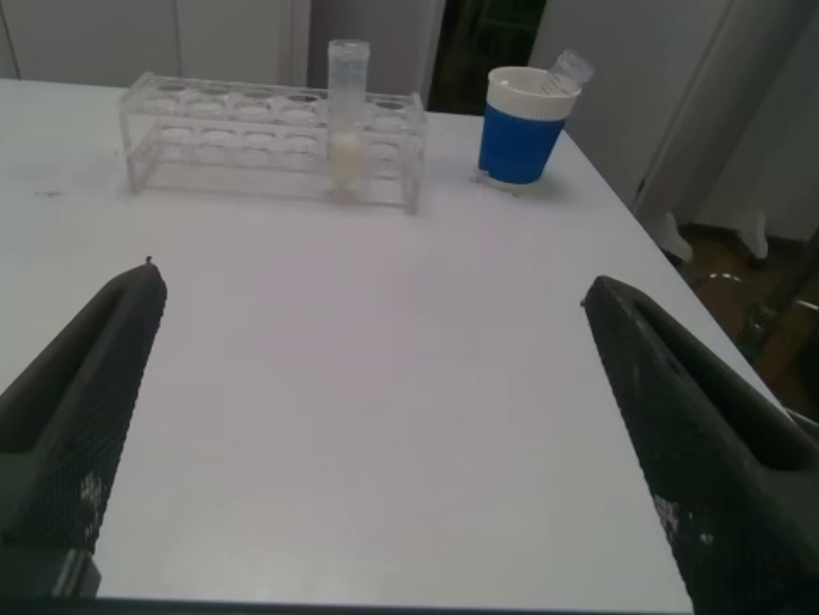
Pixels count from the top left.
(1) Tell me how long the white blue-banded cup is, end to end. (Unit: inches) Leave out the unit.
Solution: 4.0
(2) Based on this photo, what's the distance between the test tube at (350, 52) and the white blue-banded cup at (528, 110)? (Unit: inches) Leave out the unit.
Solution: 6.2
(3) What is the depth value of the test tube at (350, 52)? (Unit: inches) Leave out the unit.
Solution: 15.9
